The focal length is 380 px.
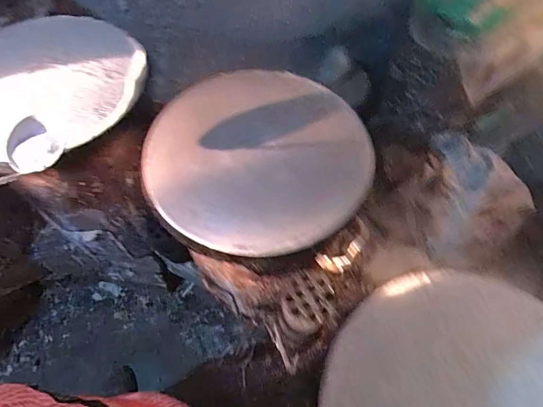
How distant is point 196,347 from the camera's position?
4.427ft

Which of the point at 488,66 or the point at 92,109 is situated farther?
the point at 488,66

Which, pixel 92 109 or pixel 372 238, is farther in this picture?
pixel 372 238

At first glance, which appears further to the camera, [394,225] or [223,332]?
[394,225]

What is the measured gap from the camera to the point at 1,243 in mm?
1015

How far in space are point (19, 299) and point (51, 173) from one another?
2.995ft

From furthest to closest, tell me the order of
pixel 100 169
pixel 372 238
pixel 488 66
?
1. pixel 372 238
2. pixel 488 66
3. pixel 100 169

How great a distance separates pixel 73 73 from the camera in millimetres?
721

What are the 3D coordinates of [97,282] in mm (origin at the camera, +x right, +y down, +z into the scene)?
(-648, 295, 1404)

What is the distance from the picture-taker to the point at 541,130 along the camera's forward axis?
1.391m

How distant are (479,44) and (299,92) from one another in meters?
0.884

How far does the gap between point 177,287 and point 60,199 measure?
0.682 m

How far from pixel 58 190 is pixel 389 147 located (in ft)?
4.062

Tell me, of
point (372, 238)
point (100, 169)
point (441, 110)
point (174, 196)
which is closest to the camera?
point (174, 196)

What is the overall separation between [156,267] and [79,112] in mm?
668

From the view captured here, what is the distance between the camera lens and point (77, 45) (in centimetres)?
88.6

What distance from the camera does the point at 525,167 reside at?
1.474m

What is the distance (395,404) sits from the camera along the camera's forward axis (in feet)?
1.511

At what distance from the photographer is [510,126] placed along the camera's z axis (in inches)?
55.89

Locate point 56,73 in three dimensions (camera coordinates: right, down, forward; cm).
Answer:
(-40.6, -24.6, 71.2)

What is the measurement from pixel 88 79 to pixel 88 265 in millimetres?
738

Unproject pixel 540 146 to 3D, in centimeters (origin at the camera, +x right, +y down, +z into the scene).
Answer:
(101.8, -21.6, 142.5)

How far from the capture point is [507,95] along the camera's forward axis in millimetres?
1350
